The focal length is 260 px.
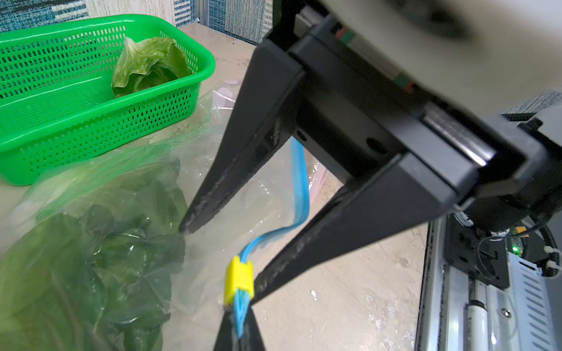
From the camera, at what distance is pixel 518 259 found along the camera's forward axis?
0.41 meters

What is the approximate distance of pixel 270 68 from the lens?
3.76 inches

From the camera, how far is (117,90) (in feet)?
1.21

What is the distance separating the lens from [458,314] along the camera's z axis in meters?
0.33

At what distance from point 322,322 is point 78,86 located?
0.55m

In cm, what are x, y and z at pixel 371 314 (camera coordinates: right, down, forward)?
(9.7, 14.4, 30.6)

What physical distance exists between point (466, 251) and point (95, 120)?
20.12 inches

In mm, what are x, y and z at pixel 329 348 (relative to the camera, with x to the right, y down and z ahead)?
(46, 164, 271)

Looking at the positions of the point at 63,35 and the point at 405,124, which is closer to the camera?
the point at 405,124

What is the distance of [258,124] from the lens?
3.87 inches

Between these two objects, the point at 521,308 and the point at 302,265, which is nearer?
the point at 302,265

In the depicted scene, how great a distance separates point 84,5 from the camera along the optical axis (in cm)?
47.1

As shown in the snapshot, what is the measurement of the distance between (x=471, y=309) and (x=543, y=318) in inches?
3.65

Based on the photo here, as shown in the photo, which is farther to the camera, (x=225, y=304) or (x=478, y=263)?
(x=478, y=263)

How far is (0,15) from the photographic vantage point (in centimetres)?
35.8

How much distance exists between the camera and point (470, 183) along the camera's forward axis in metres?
0.09

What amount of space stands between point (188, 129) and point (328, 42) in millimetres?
387
